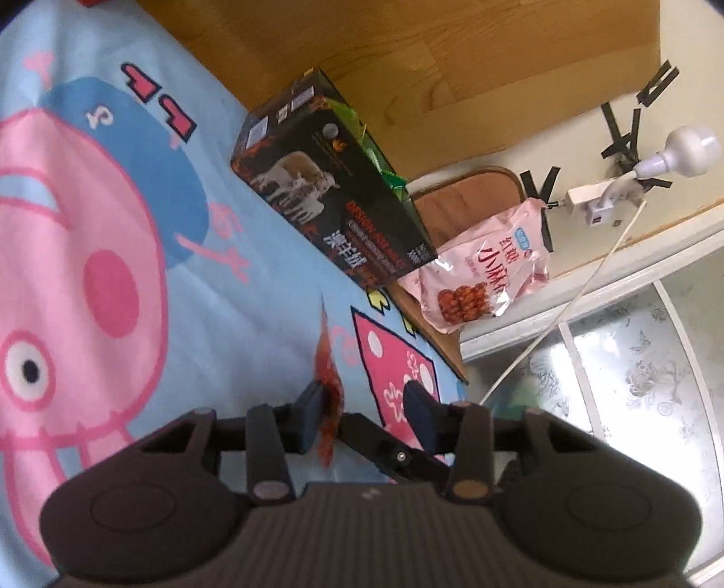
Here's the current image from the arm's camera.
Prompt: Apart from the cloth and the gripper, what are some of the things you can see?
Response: There is a black box, a pink snack bag and a white light bulb on the wall.

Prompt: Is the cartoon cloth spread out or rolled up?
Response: The cartoon cloth is spread out over the surface.

Prompt: Let me know how far beyond the Peppa Pig blanket at (113,253) the surface at (620,348) sits along the viewing direction. (Unit: inches)
Response: 18.6 inches behind.

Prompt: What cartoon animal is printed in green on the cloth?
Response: It's a pig, but it's pink, not green.

Prompt: Tell me which of the surface at (102,458) and the surface at (496,65) is more distant from the lens.
Response: The surface at (496,65) lies farther out.

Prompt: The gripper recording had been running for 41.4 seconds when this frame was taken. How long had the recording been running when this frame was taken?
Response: It had been running for 41.4 seconds.

Prompt: Give the depth of the pink snack bag at (489,276) relative to the camera. (Unit: inches)
Response: 17.8 inches from the camera.

